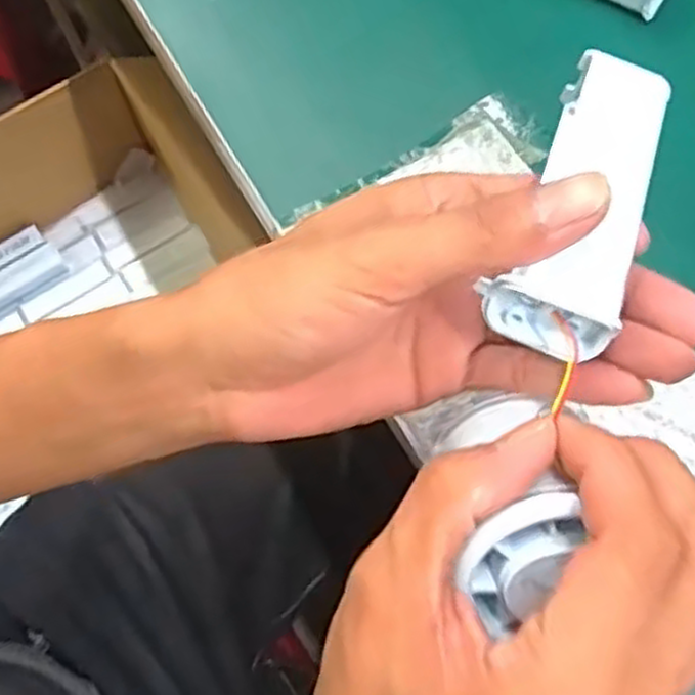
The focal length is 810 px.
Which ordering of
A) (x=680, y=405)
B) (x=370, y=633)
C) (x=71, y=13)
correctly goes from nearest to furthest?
(x=370, y=633) → (x=680, y=405) → (x=71, y=13)

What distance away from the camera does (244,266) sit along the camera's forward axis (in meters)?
0.25

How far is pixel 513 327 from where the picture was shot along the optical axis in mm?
242

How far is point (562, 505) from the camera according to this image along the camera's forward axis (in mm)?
219

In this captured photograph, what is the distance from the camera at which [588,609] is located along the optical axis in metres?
0.19

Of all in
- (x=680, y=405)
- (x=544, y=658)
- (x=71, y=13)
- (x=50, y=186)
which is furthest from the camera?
(x=71, y=13)

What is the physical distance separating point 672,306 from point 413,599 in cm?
11.0

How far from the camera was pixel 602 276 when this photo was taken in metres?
0.23

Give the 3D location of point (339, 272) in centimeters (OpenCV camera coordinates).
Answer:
(-0.2, -2.1, 22.9)

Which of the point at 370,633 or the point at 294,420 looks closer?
the point at 370,633

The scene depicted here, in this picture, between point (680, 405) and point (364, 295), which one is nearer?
point (364, 295)

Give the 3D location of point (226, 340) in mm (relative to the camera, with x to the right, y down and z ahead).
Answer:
(-36, -2, 242)

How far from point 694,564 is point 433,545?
0.06 m

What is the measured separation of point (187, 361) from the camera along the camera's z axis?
0.824 ft

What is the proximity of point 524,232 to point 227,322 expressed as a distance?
0.297 ft

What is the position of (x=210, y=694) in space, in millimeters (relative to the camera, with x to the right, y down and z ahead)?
(-84, 211, 510)

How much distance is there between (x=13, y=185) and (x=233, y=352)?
71.5 cm

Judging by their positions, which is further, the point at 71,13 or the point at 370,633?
the point at 71,13

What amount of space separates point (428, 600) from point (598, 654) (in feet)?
0.15

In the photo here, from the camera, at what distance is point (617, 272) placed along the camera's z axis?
0.23m

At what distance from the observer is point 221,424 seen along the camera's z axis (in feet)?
0.86

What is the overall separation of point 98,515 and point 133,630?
82 millimetres

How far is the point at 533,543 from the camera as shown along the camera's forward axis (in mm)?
226
